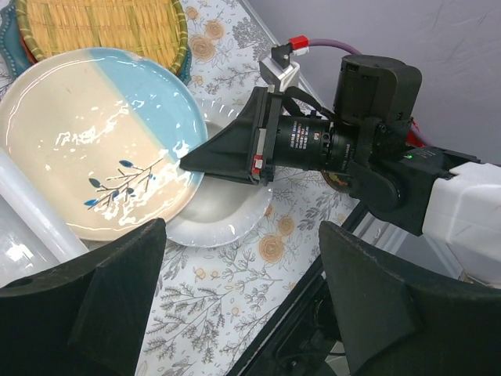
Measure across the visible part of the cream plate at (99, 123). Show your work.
Actual size ≈ 20.0 cm
Opposite edges: (43, 60), (177, 213)
Apparent size = √((177 − 43)² + (213 − 60)²) = 203 px
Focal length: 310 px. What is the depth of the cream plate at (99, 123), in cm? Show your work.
Distance from the camera = focal length × actual size / apparent size = 310 × 20.0 / 203 = 30.5 cm
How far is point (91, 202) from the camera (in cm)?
30.5
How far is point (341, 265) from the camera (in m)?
0.116
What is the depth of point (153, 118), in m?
0.346
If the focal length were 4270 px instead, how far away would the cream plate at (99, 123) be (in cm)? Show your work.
Distance from the camera = focal length × actual size / apparent size = 4270 × 20.0 / 203 = 420.7 cm
